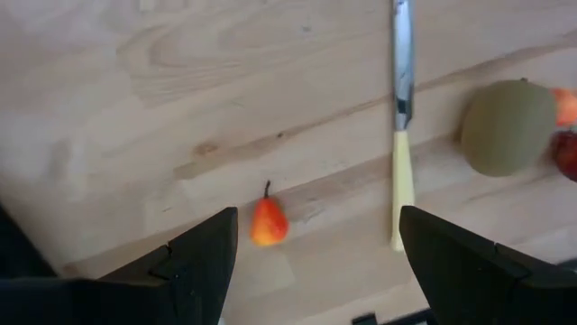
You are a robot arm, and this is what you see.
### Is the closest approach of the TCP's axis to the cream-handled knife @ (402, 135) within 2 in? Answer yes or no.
No.

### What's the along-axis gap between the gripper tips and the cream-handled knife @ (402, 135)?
Approximately 12.7 cm.

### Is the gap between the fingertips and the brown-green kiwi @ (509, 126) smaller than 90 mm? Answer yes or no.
No.

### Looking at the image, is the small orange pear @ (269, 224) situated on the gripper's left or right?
Pretty sure it's left.

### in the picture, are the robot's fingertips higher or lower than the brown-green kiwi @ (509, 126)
The robot's fingertips are lower in the picture.

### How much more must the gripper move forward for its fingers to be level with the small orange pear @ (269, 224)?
10.1 cm.

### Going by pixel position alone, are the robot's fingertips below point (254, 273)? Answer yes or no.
No.

